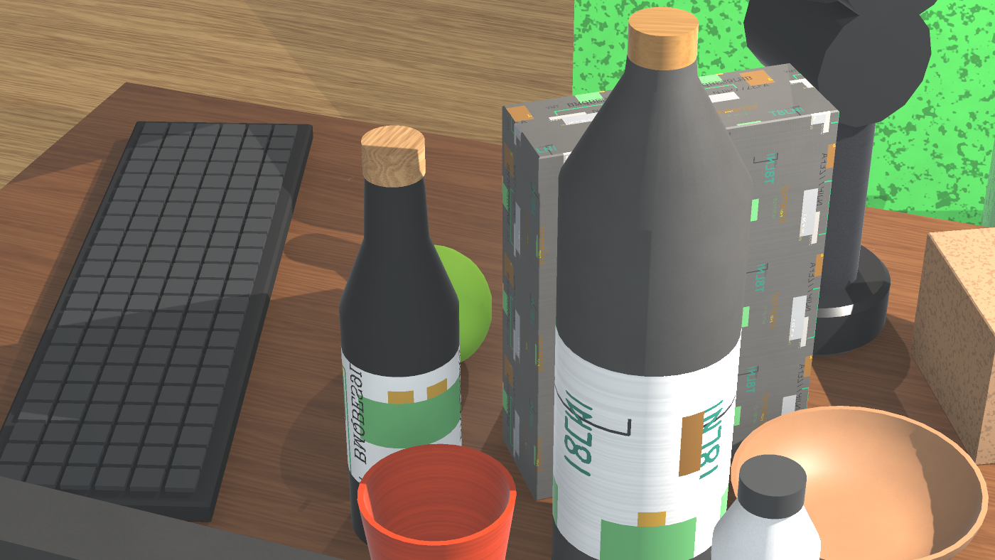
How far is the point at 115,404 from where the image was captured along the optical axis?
1.05m

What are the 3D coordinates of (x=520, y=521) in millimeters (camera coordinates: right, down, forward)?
(12, 130, 988)

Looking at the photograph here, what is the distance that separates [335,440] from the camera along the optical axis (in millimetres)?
1048

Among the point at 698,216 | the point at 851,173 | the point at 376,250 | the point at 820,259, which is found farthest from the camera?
the point at 851,173

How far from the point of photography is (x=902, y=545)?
0.96 meters

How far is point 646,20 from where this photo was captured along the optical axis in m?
0.79

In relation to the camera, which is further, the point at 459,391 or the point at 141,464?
the point at 141,464

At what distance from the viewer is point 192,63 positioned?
10.983 ft

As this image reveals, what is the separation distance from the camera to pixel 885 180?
219.3 cm

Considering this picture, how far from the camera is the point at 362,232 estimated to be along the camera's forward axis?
48.83 inches

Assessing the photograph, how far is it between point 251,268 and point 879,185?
3.946 ft

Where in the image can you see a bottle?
(648, 310)

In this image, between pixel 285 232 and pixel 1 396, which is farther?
pixel 285 232

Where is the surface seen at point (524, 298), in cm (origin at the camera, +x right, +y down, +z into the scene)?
(1.4, 1.0, 95.4)

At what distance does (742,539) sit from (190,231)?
518 mm

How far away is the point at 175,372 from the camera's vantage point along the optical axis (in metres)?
1.07

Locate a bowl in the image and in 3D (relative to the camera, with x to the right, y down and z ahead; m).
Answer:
(876, 482), at (0.208, 0.111, 1.005)

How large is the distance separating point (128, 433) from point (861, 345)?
17.33 inches

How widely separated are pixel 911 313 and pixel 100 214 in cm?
53.8
